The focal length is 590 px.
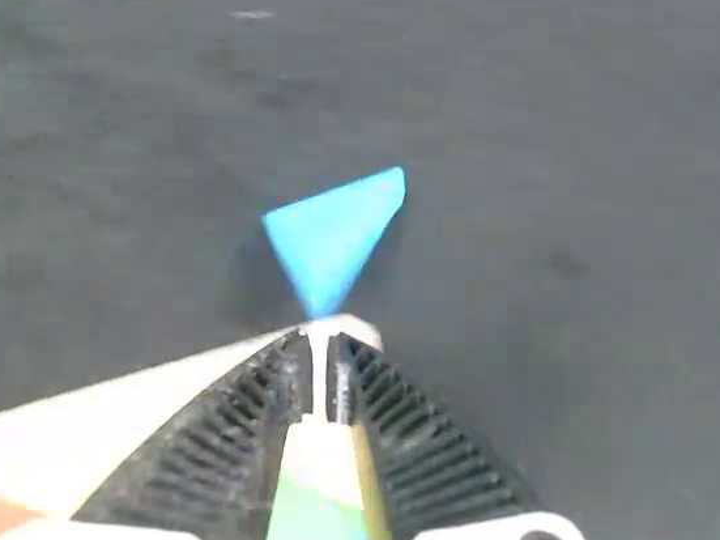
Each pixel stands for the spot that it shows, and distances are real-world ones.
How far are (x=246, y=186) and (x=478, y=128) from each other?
0.07 m

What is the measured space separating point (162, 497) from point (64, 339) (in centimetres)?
9.1

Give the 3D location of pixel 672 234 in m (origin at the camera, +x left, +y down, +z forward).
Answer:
(-0.099, -0.011, 0.191)

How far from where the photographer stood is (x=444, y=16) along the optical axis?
6.30 inches

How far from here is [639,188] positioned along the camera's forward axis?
0.605 ft

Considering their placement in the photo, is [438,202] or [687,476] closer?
[438,202]

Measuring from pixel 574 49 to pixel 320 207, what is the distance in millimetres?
85

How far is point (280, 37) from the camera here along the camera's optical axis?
5.98 inches

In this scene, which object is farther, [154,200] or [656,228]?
[656,228]

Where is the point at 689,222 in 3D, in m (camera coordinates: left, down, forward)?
(-0.105, -0.015, 0.191)

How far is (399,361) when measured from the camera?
0.18m

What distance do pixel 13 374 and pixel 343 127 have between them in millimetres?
110

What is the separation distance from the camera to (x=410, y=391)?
0.358 ft

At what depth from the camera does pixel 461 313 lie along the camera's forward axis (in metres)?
0.18

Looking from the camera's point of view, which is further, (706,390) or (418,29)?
(706,390)

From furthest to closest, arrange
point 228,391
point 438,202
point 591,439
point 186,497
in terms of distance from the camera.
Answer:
point 591,439, point 438,202, point 228,391, point 186,497

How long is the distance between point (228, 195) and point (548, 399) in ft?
0.40

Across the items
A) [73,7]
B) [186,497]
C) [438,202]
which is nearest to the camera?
[186,497]

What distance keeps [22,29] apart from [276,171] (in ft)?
0.22

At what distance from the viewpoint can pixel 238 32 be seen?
0.15m

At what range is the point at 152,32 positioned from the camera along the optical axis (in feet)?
0.47

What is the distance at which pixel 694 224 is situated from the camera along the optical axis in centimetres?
19.2

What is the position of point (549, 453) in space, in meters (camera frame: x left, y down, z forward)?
(-0.064, 0.062, 0.201)
